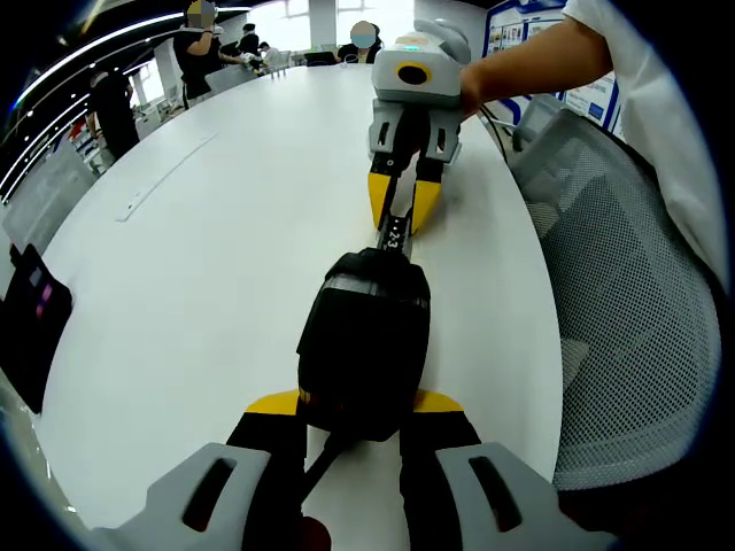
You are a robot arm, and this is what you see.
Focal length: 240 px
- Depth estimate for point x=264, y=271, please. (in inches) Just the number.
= 7.5
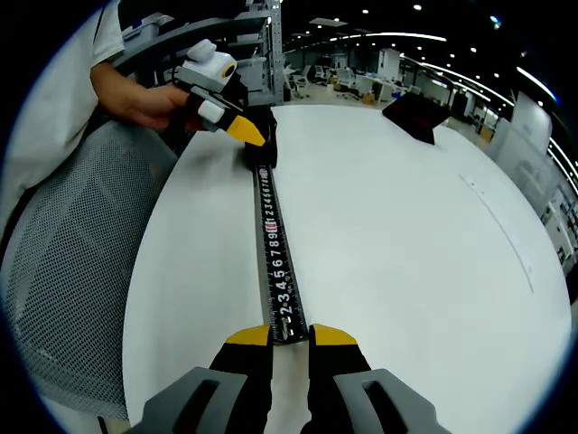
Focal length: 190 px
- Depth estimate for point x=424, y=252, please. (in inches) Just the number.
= 6.8
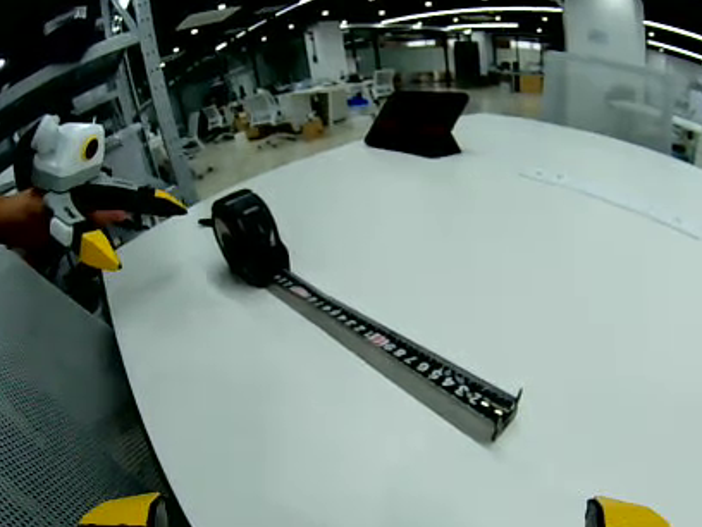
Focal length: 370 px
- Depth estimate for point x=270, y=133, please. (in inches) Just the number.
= 191.2
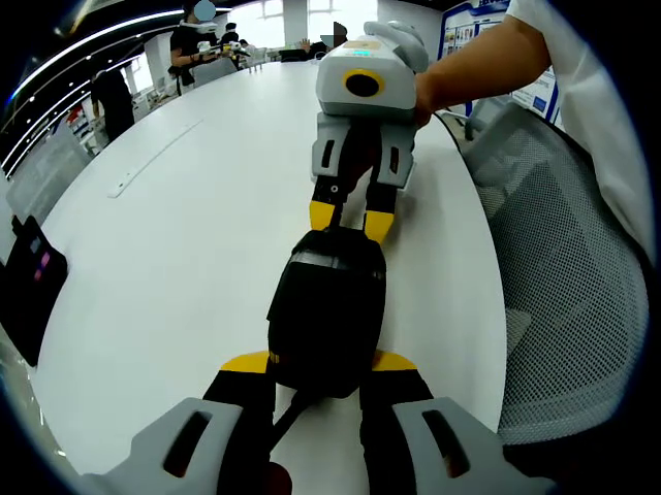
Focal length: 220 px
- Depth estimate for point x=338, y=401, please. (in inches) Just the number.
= 4.7
